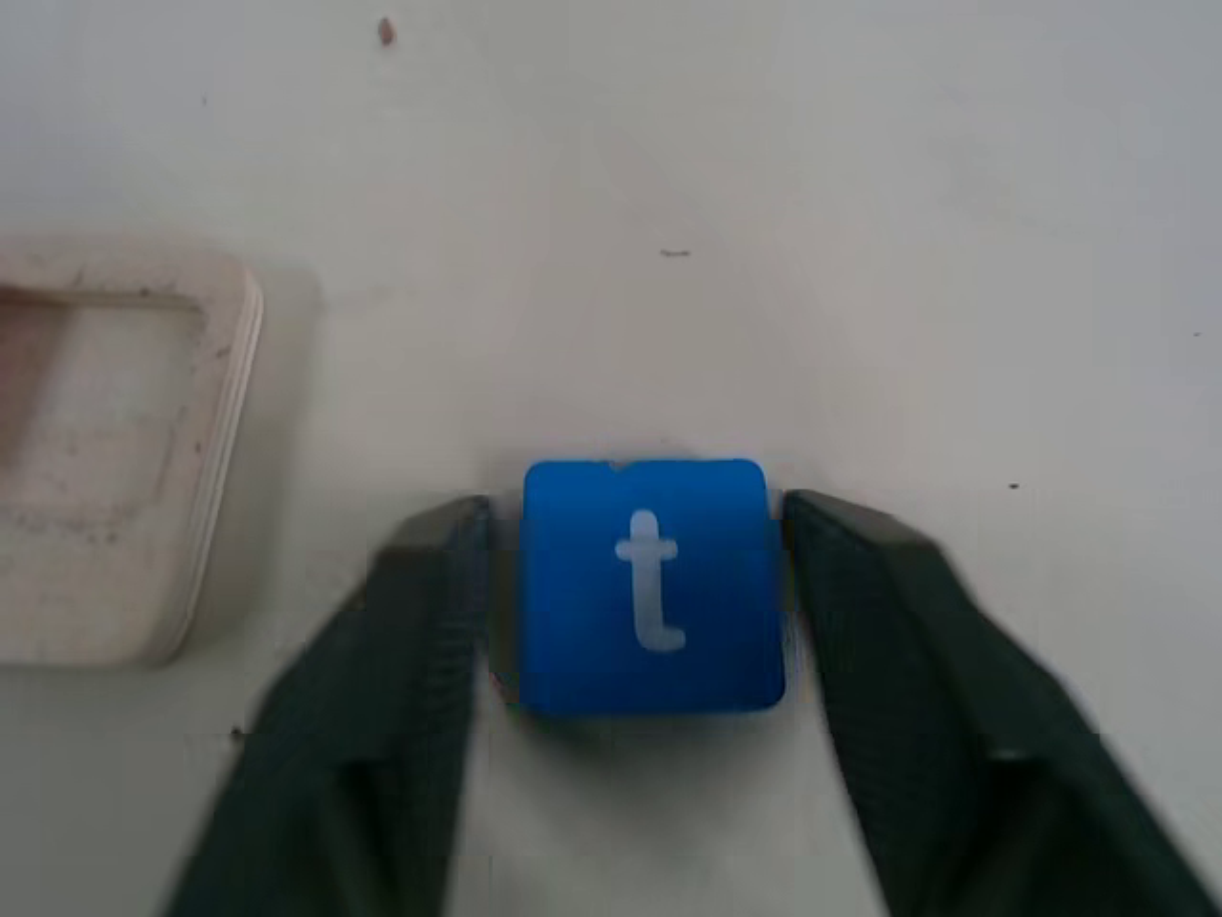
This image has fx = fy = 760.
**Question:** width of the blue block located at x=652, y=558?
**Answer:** 0.033 meters.

